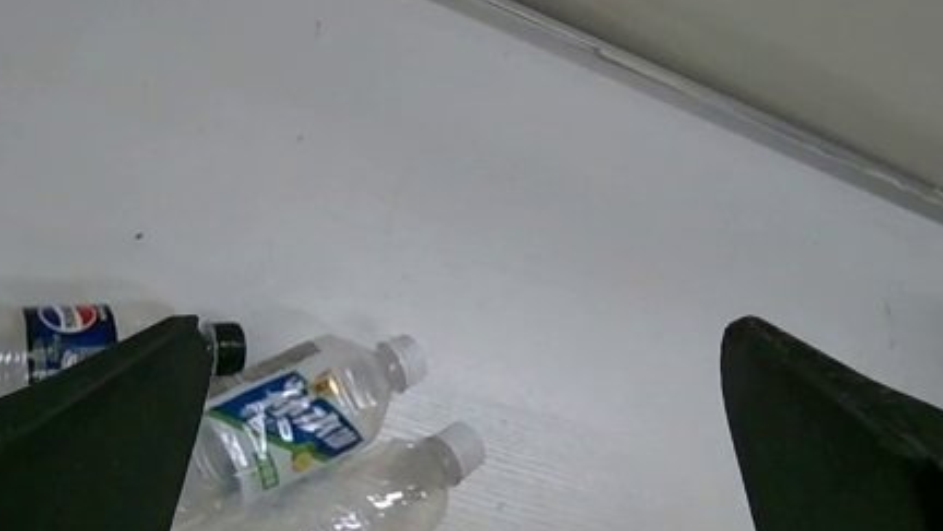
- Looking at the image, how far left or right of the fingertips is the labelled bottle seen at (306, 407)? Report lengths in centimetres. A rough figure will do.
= left 9
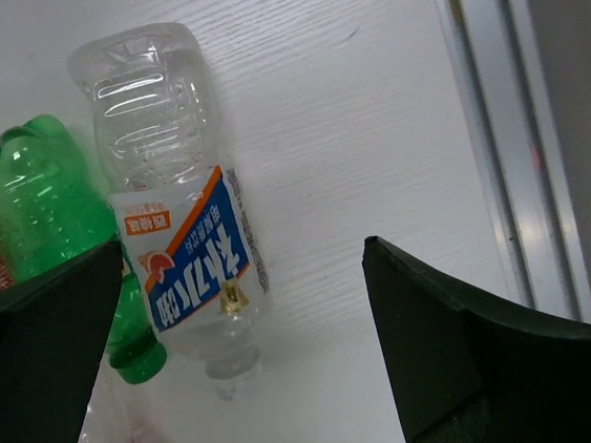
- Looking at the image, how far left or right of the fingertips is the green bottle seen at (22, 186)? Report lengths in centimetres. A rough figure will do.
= left 10
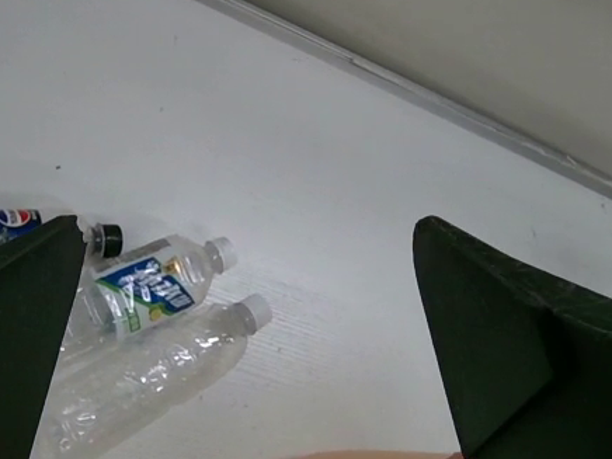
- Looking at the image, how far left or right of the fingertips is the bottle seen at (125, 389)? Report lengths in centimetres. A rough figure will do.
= left 11
